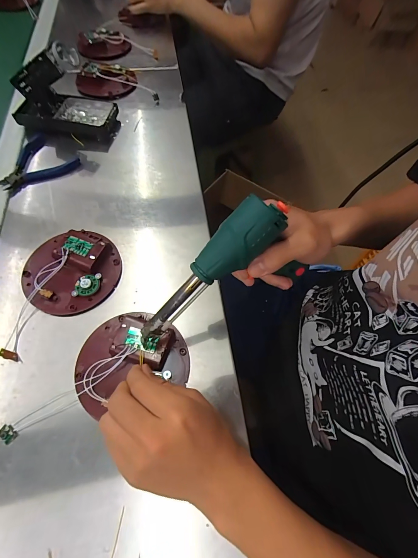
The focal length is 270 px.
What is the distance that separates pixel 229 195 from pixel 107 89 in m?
0.611

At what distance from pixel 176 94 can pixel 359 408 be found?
0.649 metres

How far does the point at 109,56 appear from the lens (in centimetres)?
64.3

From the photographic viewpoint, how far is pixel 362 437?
26.4cm

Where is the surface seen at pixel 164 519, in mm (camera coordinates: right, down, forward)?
(-40, 219, 245)

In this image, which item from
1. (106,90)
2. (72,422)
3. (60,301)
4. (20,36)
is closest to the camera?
(72,422)

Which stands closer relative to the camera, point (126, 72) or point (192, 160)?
point (192, 160)

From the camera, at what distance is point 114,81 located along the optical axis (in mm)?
561

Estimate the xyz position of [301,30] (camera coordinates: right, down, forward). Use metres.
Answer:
(0.257, -0.686, 0.741)

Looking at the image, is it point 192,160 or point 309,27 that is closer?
point 192,160

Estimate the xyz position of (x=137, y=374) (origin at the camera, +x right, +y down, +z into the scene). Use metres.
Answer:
(-0.065, 0.087, 0.244)

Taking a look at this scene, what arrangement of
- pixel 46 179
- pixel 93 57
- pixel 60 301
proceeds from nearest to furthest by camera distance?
pixel 60 301 < pixel 46 179 < pixel 93 57

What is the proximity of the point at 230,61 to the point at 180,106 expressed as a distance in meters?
0.465

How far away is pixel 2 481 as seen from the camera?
25.4cm

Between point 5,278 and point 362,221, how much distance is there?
453mm

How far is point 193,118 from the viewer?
3.002 ft

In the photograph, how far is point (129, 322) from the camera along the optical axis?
0.306 metres

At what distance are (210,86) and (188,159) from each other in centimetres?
60.5

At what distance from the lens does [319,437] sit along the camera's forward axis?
330mm

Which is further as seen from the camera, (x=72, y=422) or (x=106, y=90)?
(x=106, y=90)

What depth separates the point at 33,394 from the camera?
0.949ft

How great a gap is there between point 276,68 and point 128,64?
17.23 inches

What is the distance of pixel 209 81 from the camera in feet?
2.948
